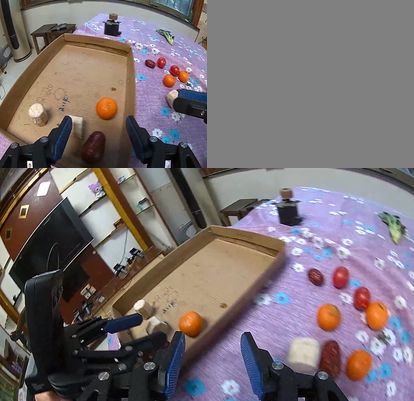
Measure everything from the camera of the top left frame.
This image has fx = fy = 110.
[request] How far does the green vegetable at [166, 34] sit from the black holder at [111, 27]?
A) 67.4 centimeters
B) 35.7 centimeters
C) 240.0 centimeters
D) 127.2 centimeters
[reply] B
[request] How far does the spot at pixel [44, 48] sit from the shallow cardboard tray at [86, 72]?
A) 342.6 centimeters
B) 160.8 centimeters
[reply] B
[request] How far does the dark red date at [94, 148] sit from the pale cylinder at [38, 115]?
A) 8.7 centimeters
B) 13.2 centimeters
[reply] A
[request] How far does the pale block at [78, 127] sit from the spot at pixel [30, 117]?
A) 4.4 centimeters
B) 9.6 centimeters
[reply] B
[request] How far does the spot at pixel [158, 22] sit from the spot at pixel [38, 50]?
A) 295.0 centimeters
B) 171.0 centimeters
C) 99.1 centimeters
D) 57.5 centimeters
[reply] B
